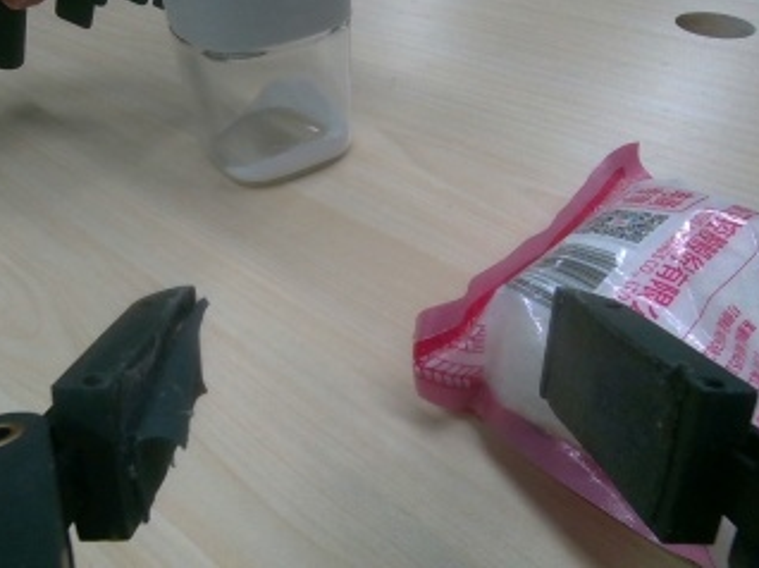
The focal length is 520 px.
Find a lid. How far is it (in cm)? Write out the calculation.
Location: (230, 25)
Opposite edges: (170, 23), (337, 23)
Apparent size = 337 - 170 = 167 px
Actual size ≈ 7.6 cm
Distance from the camera = focal length × actual size / apparent size = 520 × 7.6 / 167 = 23.7 cm
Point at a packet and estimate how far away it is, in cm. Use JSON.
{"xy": [717, 268], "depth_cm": 14.5}
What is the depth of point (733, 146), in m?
0.262
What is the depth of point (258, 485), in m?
0.156
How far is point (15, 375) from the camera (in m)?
0.188
